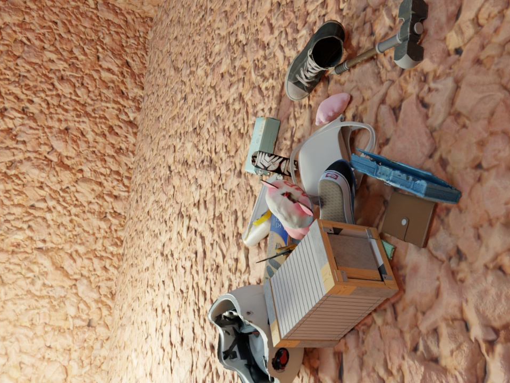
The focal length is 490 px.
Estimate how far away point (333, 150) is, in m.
1.062
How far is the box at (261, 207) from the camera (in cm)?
134.7
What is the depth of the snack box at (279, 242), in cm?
124.2
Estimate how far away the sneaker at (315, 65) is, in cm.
125.0
